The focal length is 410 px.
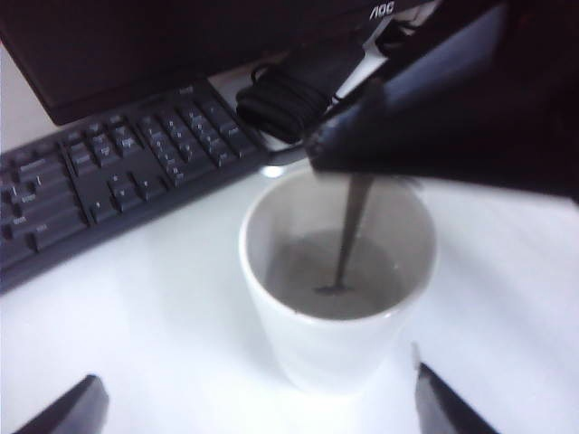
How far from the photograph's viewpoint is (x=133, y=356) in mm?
272

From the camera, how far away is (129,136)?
1.195 feet

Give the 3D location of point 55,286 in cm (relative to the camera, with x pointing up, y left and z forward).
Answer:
(-5.1, 17.9, 30.6)

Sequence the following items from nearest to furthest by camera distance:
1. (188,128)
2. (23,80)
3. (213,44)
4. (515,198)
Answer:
(213,44), (515,198), (188,128), (23,80)

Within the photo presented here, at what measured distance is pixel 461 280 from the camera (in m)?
0.296

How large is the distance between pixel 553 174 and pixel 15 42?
28.7 centimetres

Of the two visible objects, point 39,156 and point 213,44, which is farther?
point 39,156

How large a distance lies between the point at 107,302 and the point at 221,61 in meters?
0.198

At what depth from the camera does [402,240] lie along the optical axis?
0.643 ft

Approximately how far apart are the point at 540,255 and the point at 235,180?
0.249 meters

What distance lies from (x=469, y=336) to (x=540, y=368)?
1.74 inches

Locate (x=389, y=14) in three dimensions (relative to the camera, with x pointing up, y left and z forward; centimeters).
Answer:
(17.7, -8.0, 35.9)

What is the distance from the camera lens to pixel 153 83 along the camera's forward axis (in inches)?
11.97

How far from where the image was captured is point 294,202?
0.664ft

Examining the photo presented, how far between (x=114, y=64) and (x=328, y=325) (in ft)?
0.777

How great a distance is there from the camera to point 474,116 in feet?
0.376

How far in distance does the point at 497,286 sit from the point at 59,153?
36.8 cm

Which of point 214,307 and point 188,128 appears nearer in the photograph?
point 214,307

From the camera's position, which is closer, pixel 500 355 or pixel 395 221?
pixel 395 221

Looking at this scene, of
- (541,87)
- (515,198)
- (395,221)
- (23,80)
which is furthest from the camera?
(23,80)

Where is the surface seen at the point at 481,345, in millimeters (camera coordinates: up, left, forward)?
(-83, -119, 267)

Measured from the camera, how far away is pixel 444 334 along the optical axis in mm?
272

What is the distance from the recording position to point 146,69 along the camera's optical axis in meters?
0.293
